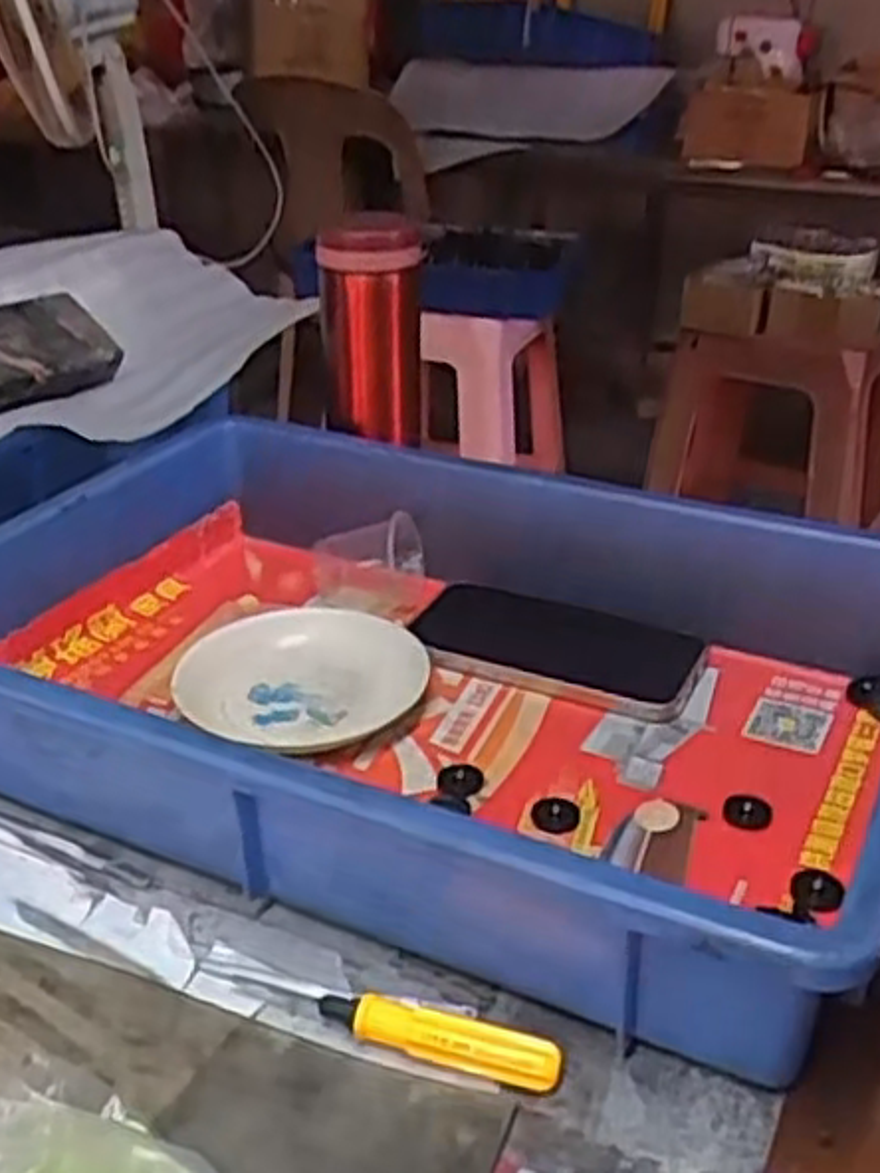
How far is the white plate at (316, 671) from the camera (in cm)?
59.6
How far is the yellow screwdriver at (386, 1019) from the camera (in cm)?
41.7
